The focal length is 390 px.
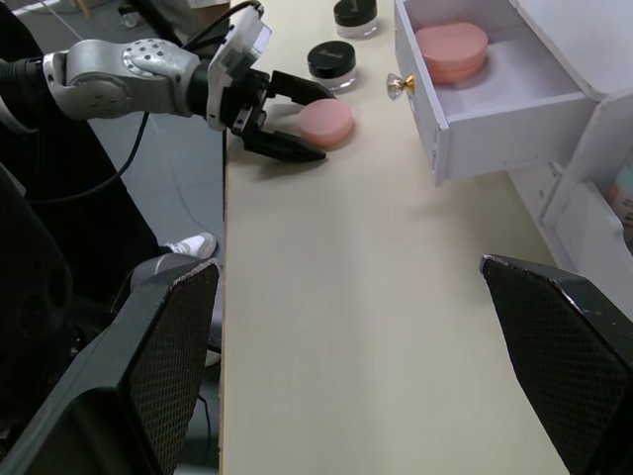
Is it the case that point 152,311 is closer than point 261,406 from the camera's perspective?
Yes

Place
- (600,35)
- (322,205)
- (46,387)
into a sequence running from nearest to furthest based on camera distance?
1. (600,35)
2. (46,387)
3. (322,205)

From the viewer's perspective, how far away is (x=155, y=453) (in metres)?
0.07

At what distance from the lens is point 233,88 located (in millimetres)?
360

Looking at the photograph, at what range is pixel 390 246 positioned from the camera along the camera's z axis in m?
0.31

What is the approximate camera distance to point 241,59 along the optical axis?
0.33 m

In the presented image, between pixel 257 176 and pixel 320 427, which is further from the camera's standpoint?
pixel 257 176

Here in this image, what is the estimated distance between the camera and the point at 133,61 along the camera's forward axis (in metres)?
0.36

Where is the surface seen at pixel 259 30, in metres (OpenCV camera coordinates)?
(-0.049, -0.173, 0.332)

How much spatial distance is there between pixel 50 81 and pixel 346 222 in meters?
0.30

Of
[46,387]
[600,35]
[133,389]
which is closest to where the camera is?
[133,389]

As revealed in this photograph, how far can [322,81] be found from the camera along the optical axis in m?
0.43

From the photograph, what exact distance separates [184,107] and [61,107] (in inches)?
4.43

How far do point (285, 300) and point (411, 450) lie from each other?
0.14 meters

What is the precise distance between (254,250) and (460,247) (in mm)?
168

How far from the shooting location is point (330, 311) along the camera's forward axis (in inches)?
11.47

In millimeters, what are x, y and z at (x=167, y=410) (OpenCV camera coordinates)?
(-27, 32, 69)

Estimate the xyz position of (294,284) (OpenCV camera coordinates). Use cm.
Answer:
(-1.8, 4.1, 31.0)

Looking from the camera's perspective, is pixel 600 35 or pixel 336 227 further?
pixel 336 227

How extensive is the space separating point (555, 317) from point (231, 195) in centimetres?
33.2

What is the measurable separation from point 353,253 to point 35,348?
0.777 ft

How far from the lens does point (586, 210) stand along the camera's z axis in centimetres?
23.1

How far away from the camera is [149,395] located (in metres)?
0.06
